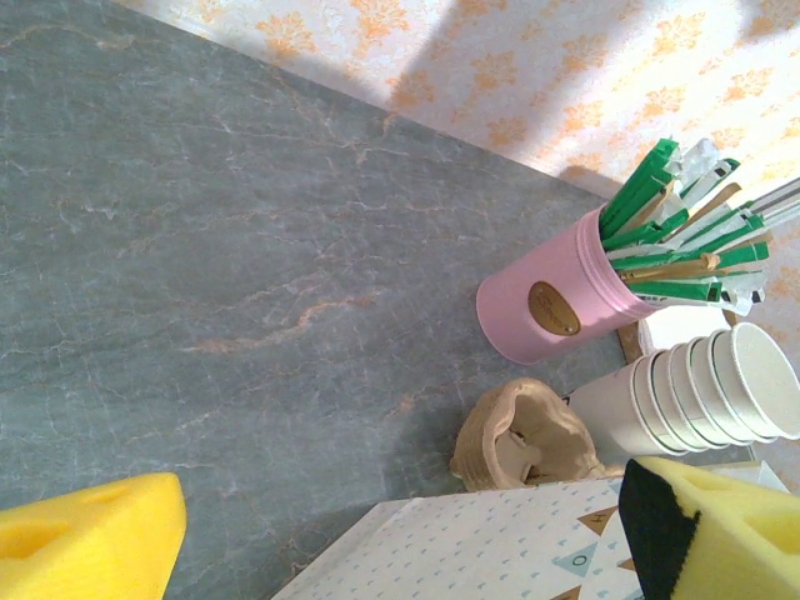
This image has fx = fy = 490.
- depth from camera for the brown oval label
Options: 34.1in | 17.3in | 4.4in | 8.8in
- 17.3in
